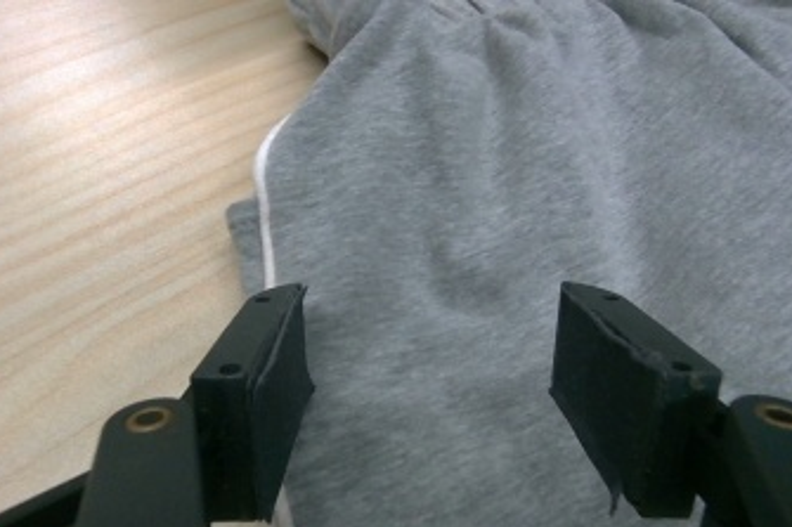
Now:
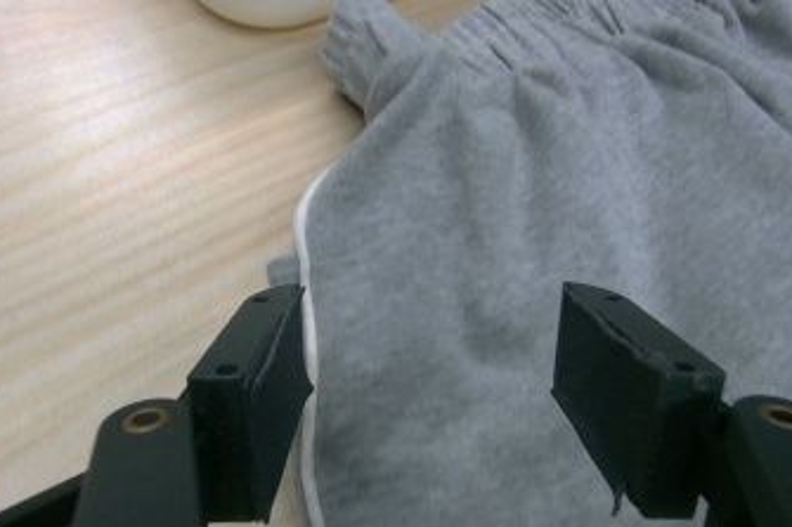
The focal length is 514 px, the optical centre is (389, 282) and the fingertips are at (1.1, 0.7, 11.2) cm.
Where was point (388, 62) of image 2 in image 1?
[351, 1]
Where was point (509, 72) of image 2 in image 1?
[480, 16]
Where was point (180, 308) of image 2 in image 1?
[139, 257]
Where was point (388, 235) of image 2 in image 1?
[351, 175]
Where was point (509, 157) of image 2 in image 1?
[478, 99]
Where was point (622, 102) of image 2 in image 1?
[599, 49]
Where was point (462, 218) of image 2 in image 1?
[428, 160]
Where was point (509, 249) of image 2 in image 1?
[478, 193]
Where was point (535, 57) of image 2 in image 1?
[508, 4]
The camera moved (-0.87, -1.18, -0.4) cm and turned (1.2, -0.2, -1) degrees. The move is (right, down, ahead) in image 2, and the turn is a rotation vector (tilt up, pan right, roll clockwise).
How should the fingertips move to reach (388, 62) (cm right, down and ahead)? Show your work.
In image 1: (351, 1)
Lens distortion: small
With the camera's turn undone = (351, 1) rotated by (-1.2, 0.2, 1) degrees = (358, 14)
Shift in y = 14 − 62 = -48 px
Pixels from centre = 14 − 282 = -268 px
Depth = (focal length × move down − pixels from centre × move ahead) / shift = (514 × (-1.18) − (-268) × (-0.4)) / (-48) = (-606.52 − 107.2) / (-48) = -713.72 / (-48) = 14.9 cm
Right of the camera = (x − centre x) × depth / focal length = (388 − 389) × 14.9 / 514 = 0.0 cm
Down from the camera = (y − centre y) × depth / focal length = (62 − 282) × 14.9 / 514 = -6.4 cm
Offset = (right, down, depth) − fingertips = (0.0, -6.4, 14.9) − (1.1, 0.7, 11.2) = (-1.1, -7.1, 3.7) cm
Would the fingertips close on that exact spot? no
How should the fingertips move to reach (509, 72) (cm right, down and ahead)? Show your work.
In image 1: (480, 16)
Lens distortion: small
With the camera's turn undone = (480, 16) rotated by (-1.2, 0.2, 1) degrees = (485, 31)
Shift in y = 31 − 72 = -41 px
Pixels from centre = 31 − 282 = -251 px
Depth = (focal length × move down − pixels from centre × move ahead) / shift = (514 × (-1.18) − (-251) × (-0.4)) / (-41) = (-606.52 − 100.4) / (-41) = -706.92 / (-41) = 17.2 cm
Right of the camera = (x − centre x) × depth / focal length = (509 − 389) × 17.2 / 514 = 4.0 cm
Down from the camera = (y − centre y) × depth / focal length = (72 − 282) × 17.2 / 514 = -7.0 cm
Offset = (right, down, depth) − fingertips = (4.0, -7.0, 17.2) − (1.1, 0.7, 11.2) = (2.9, -7.7, 6.0) cm
Would the fingertips close on that exact spot? no
